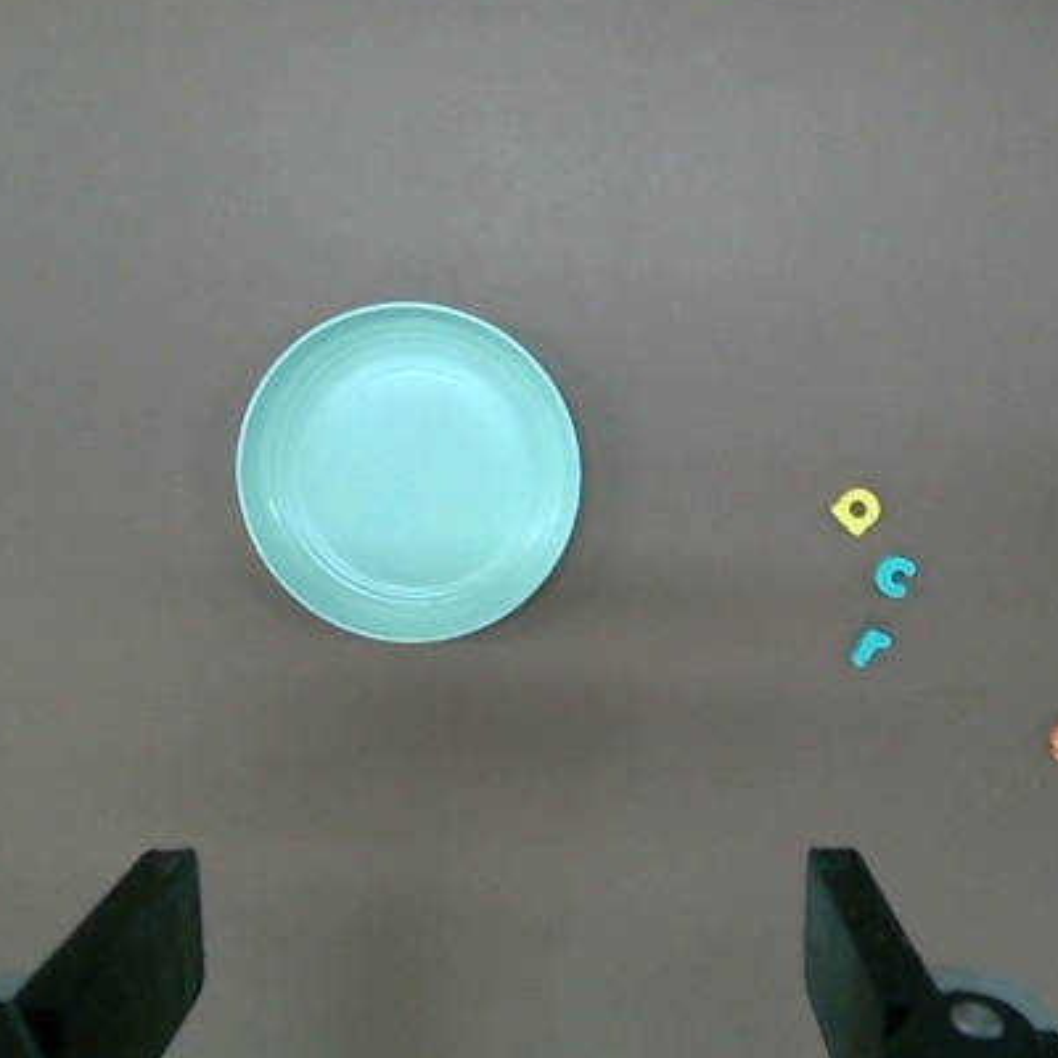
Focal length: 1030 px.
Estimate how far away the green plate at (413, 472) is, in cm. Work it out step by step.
Physical size ≈ 20.0 cm
Opposite edges: (236, 472), (583, 472)
Apparent size = 583 - 236 = 347 px
Distance from the camera = focal length * physical size / apparent size = 1030 * 20.0 / 347 = 59.4 cm
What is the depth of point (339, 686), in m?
0.635
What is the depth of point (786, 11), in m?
0.578
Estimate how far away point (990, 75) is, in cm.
58.3
